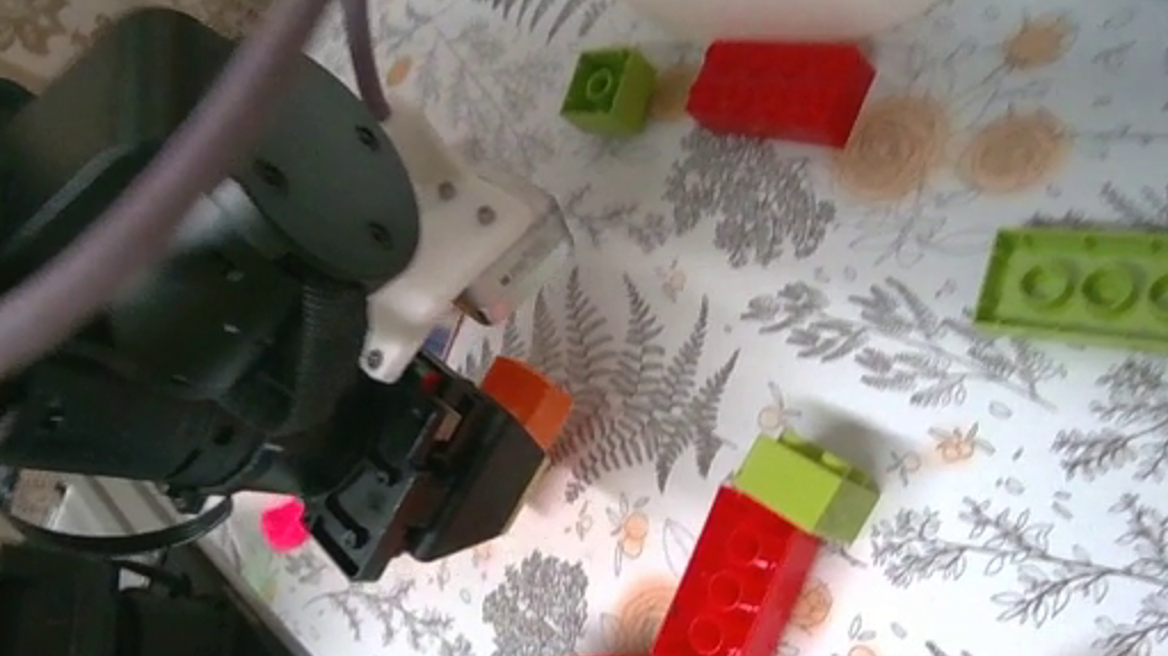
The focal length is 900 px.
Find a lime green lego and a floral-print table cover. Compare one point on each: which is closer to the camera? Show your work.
Lime green lego: at (1144, 291), depth ≈ 24.1 cm
Floral-print table cover: at (757, 289), depth ≈ 33.8 cm
Depths: 24.1 < 33.8
Closer to the camera: lime green lego
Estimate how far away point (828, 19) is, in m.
0.314
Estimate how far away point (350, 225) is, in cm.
17.8
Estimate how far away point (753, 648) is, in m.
0.285
